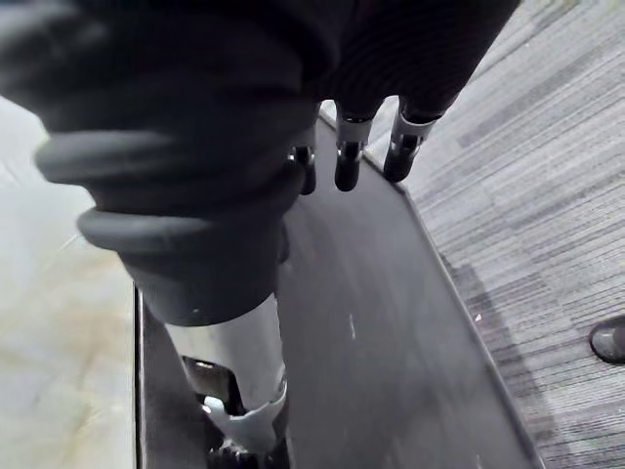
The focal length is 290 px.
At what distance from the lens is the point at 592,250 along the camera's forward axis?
19.22 inches

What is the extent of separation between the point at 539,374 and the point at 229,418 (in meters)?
0.62

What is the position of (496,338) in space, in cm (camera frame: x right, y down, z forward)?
(36.1, 17.2, 55.3)

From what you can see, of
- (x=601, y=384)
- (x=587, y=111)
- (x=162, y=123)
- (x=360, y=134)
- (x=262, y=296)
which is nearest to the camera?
(x=162, y=123)

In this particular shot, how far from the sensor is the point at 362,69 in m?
0.08

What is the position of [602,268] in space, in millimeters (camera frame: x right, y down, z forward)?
(487, 34, 475)

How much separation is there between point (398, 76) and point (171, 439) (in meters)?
0.12

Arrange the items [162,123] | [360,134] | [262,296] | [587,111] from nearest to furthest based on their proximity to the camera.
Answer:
1. [162,123]
2. [262,296]
3. [360,134]
4. [587,111]

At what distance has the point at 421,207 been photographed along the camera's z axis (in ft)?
2.34

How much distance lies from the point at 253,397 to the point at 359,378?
0.389ft

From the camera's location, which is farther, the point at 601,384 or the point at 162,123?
the point at 601,384

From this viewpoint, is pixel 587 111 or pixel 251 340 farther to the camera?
pixel 587 111

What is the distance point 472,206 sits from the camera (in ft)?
2.08

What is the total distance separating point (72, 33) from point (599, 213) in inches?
27.59

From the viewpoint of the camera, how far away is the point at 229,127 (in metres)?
0.05

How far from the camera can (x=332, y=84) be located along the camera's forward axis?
0.08 meters

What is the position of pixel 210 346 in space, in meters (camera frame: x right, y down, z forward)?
(-0.020, 0.021, 0.062)

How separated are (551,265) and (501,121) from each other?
324 mm

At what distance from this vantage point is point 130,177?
4.7 cm

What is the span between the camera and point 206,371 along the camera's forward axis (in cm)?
6.5

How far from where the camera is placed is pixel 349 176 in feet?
0.56

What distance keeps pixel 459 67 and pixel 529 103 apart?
2.355 ft

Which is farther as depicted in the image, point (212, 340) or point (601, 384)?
point (601, 384)
